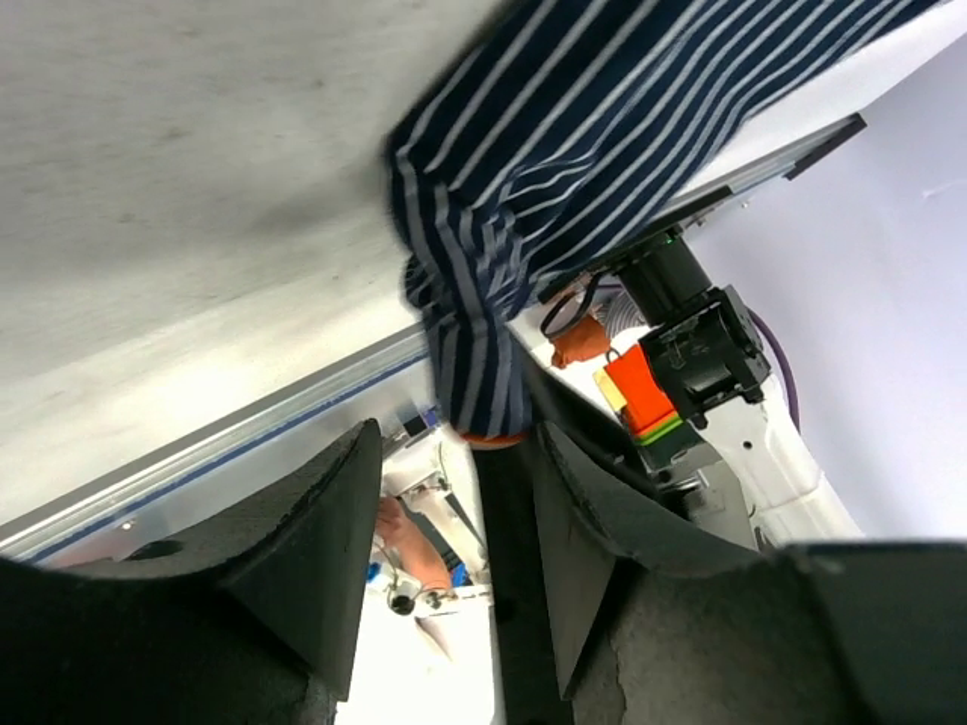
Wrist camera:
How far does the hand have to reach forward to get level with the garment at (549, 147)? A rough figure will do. approximately 3 centimetres
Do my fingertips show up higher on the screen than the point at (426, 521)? yes
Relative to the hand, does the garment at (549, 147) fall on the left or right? right
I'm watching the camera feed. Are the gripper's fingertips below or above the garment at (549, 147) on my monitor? below
